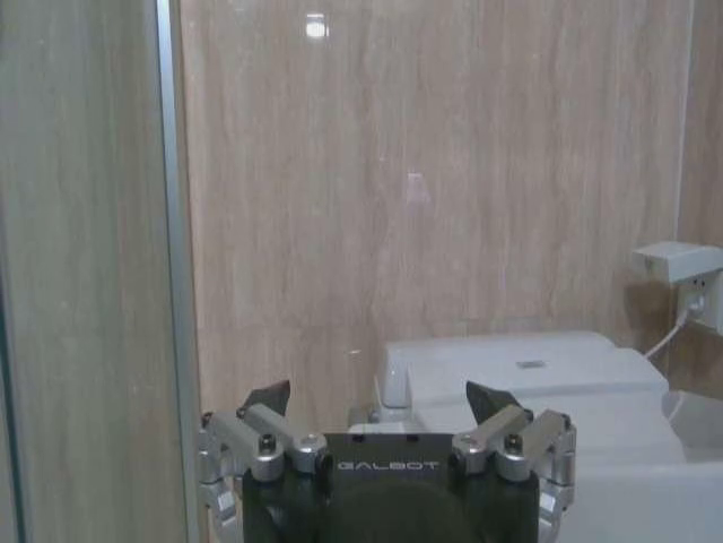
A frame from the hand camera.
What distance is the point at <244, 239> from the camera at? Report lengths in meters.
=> approx. 0.765 meters
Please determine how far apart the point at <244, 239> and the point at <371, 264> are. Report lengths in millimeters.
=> approx. 267 millimeters
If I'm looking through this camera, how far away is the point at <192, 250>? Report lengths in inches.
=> approx. 29.9 inches
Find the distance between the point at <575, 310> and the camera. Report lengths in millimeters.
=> approx. 830 millimeters
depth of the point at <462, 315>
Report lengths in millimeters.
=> approx. 810 millimeters
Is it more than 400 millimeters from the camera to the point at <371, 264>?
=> yes
